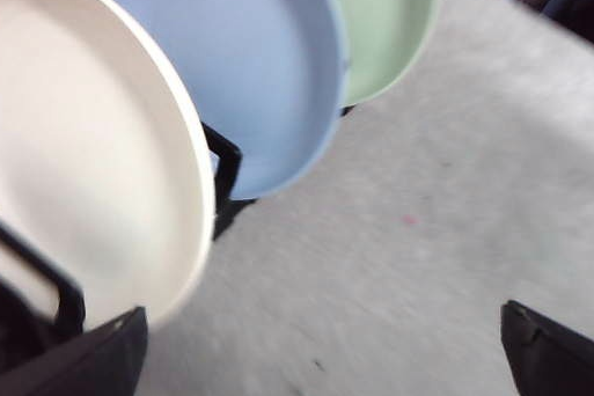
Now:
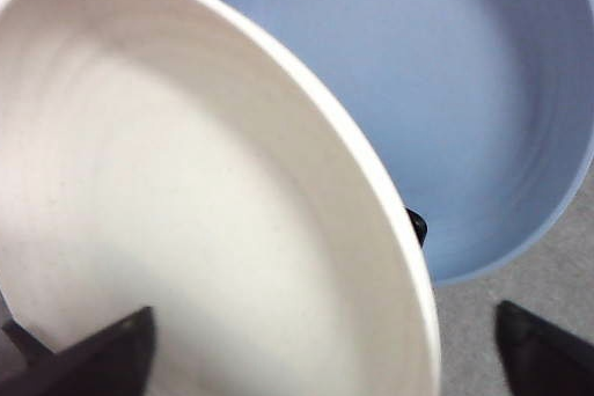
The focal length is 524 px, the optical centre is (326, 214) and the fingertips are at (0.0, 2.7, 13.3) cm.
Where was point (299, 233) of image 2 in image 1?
[148, 134]
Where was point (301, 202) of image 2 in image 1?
[151, 115]
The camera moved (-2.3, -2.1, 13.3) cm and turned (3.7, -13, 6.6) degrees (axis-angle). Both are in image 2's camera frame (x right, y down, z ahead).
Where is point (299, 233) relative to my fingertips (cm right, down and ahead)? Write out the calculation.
In image 1: (148, 134)
Lens distortion: small
Corrected for the turn = (148, 134) rotated by (-3.7, 13, -6.6) degrees = (268, 185)
Parallax in y = 185 - 233 = -48 px
Pixels from centre = 185 - 214 = -29 px
Depth = (focal length * move down - pixels from centre * move ahead) / parallax = (524 * (-2.1) - (-29) * 13.3) / (-48) = (-1100.4 - (-385.7)) / (-48) = -714.7 / (-48) = 14.9 cm
Right of the camera = (x - centre x) * depth / focal length = (299 - 326) * 14.9 / 524 = -0.8 cm
Down from the camera = (y - centre y) * depth / focal length = (233 - 214) * 14.9 / 524 = 0.5 cm
Offset = (right, down, depth) - fingertips = (-0.8, 0.5, 14.9) - (0.0, 2.7, 13.3) = (-0.8, -2.2, 1.6) cm
Would closing now pinch that exact spot? no
